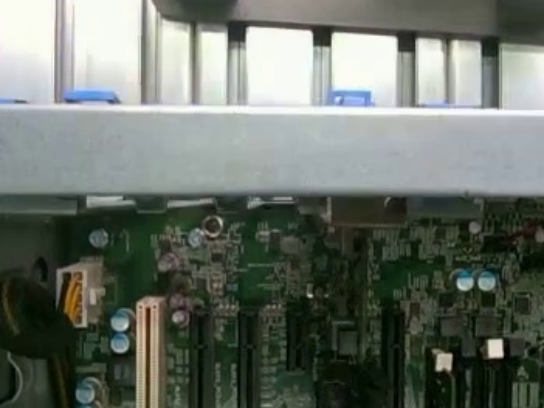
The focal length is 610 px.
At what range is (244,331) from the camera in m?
0.257

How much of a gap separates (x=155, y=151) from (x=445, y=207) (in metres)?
0.077

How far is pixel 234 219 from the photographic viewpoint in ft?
0.871

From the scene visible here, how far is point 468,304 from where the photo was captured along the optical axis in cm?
26.1

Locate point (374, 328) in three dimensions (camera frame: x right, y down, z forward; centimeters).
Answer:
(4.4, 5.4, 26.2)

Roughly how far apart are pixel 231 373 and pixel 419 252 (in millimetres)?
96

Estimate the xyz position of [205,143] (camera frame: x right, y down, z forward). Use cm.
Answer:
(-1.2, -1.1, 11.4)

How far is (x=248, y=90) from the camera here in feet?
0.929

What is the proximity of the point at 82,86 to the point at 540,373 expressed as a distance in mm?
242

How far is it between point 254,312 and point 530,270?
0.121m

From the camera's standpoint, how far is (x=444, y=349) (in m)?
0.259

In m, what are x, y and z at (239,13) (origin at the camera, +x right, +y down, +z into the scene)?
(-0.014, -0.087, 0.278)

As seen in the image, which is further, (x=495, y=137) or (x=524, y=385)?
(x=524, y=385)

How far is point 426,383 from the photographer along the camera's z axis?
261 mm

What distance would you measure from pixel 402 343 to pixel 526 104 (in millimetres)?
127

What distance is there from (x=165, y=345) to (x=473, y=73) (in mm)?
186

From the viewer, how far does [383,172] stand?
0.370 ft

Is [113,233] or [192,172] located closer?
[192,172]

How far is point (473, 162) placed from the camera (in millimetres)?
112

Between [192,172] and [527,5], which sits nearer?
[192,172]

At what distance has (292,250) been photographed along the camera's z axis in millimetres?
263
